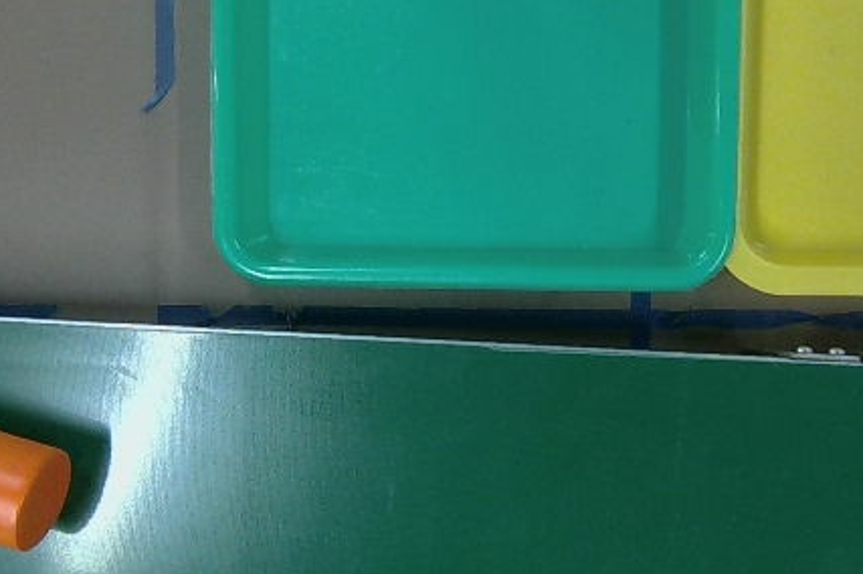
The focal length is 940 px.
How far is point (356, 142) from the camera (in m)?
0.472
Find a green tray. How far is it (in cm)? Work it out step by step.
Pixel: (477, 79)
Edge pixels: (215, 86), (738, 86)
Apparent size = 738 - 215 = 523 px
Actual size ≈ 24.9 cm
Distance = focal length * actual size / apparent size = 940 * 24.9 / 523 = 44.8 cm
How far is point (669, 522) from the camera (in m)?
0.420
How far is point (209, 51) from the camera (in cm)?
47.2
